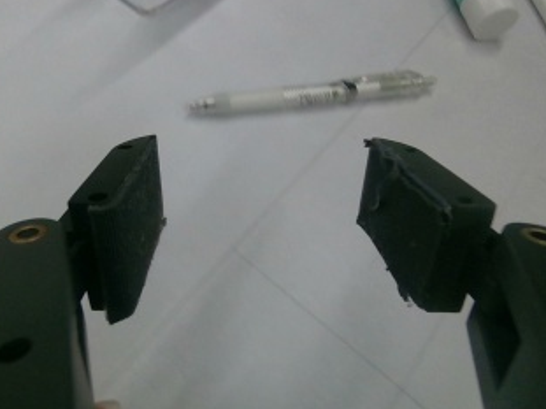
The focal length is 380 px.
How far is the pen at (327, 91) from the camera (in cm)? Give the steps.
Physical size ≈ 14.7 cm
Endpoints: (188, 107), (434, 80)
Apparent size = √((434 − 188)² + (107 − 80)²) = 247 px
Depth = focal length × physical size / apparent size = 380 × 14.7 / 247 = 22.6 cm
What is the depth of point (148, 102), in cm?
21.3
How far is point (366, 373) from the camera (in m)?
0.16
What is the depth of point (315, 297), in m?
0.17
